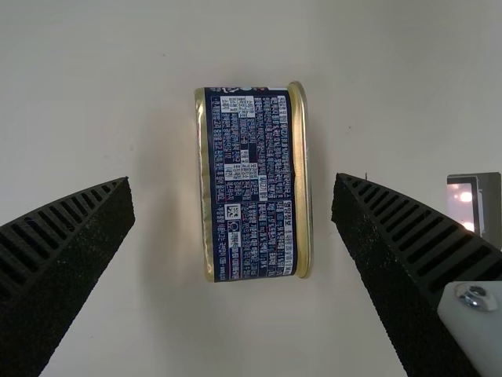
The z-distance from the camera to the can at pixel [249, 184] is 0.140 metres.
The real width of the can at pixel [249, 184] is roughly 0.049 metres.
